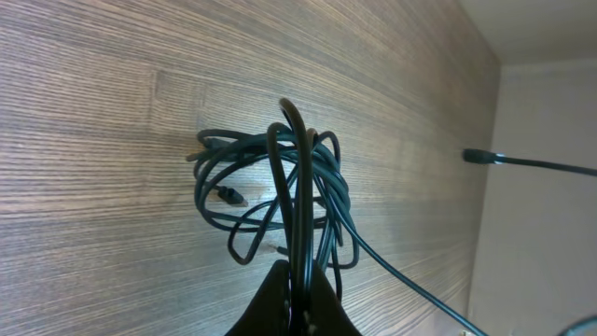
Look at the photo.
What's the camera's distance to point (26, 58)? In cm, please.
Maybe 16.0cm.
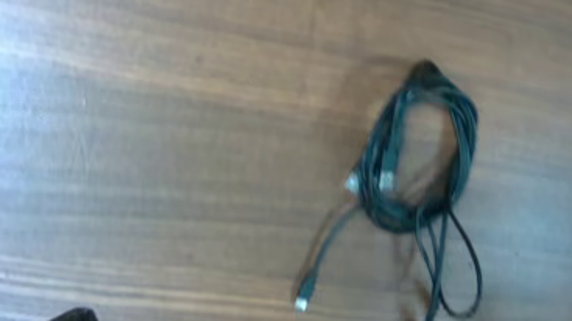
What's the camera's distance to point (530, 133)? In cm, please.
Maybe 40.9cm.
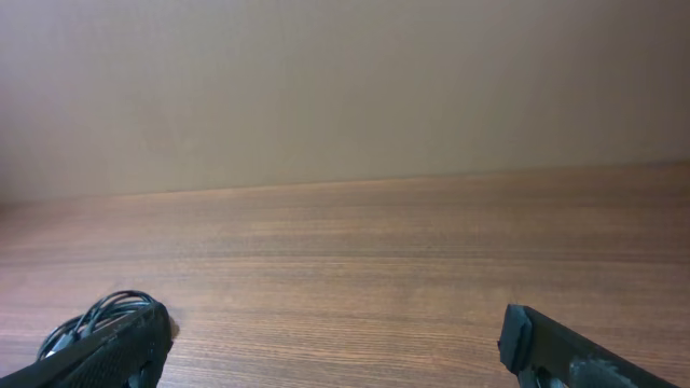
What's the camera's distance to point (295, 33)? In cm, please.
Maybe 54.9cm.
